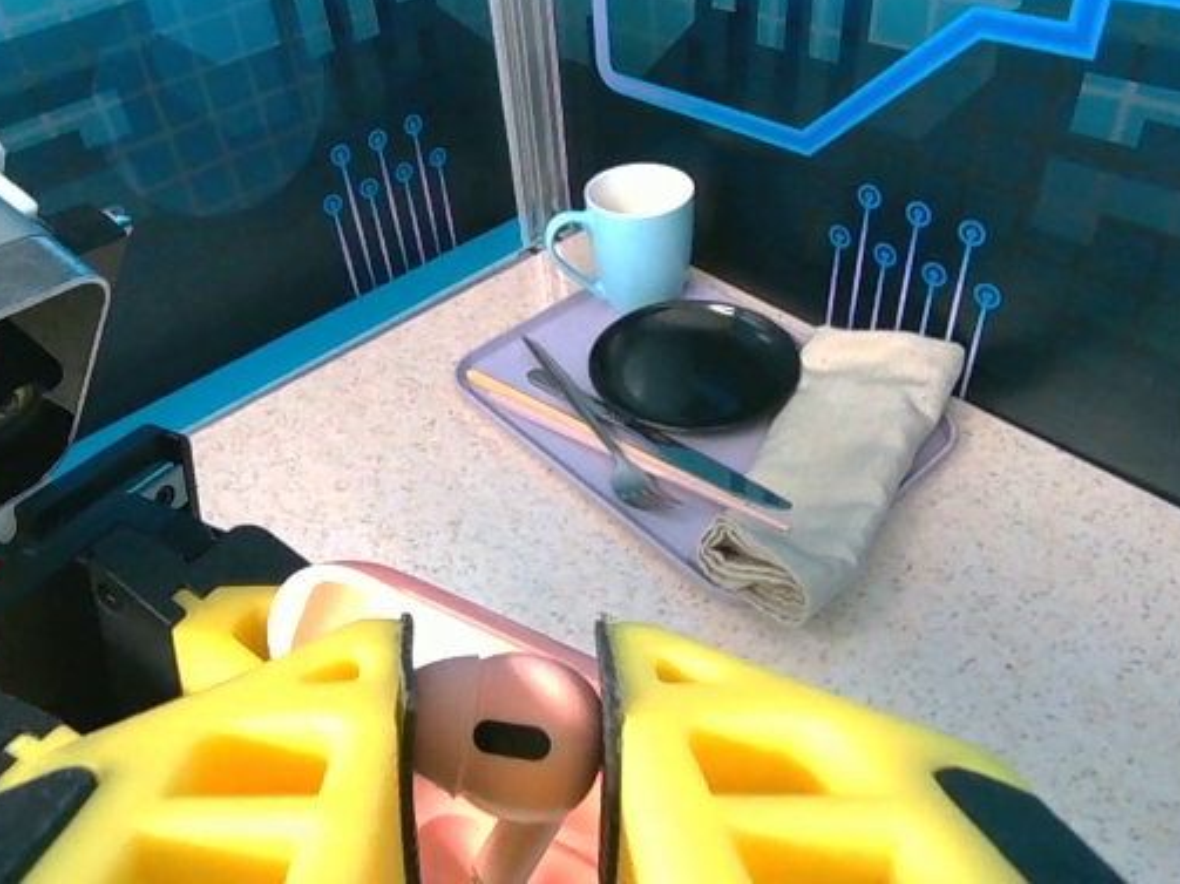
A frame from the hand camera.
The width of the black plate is 14.8 cm.
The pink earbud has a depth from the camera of 8.9 cm.
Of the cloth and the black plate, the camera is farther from the black plate.
